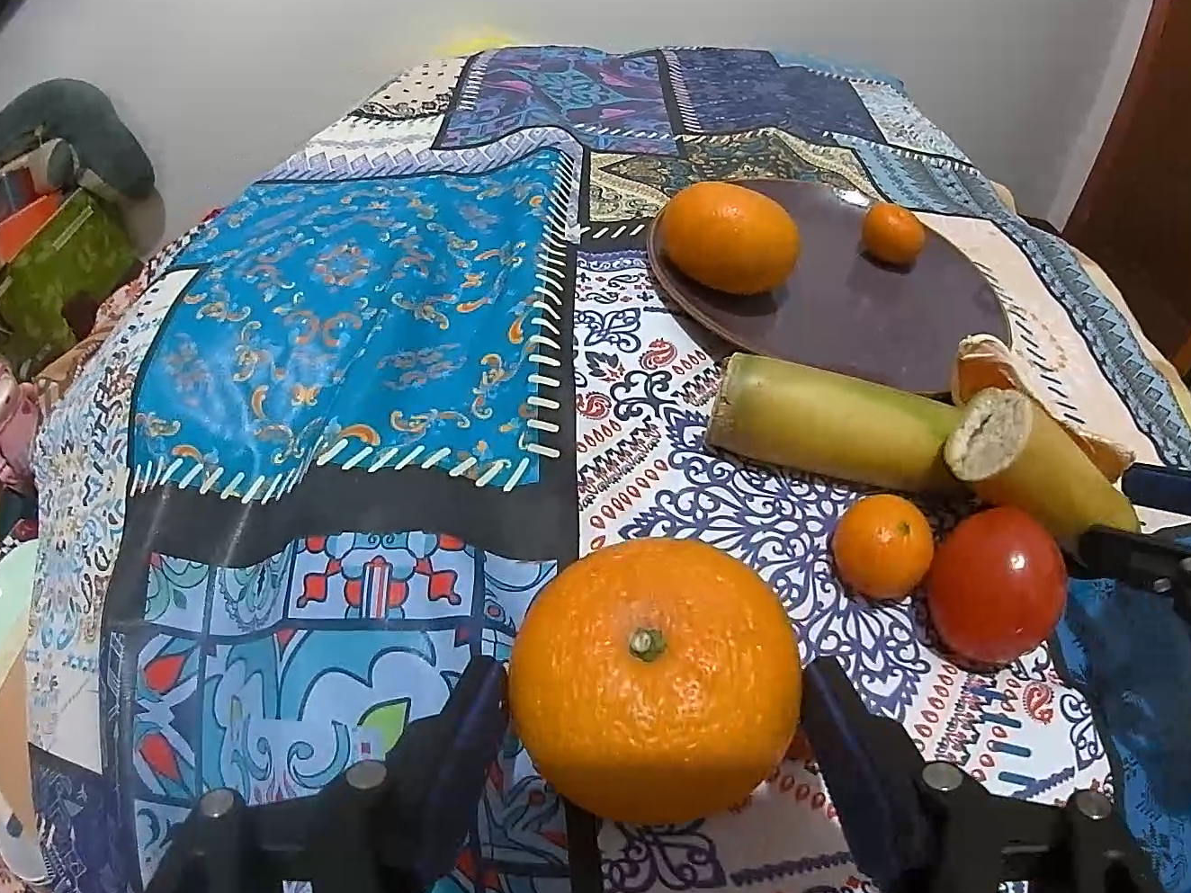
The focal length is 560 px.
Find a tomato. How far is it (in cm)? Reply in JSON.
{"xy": [998, 575], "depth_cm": 13.8}
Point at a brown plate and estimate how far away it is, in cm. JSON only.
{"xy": [858, 316], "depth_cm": 25.0}
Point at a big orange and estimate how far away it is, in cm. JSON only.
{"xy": [653, 660], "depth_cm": 10.0}
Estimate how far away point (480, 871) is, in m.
0.11
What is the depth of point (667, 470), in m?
0.19
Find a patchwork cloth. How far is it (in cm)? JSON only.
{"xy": [413, 380], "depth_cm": 20.5}
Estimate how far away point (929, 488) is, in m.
0.19
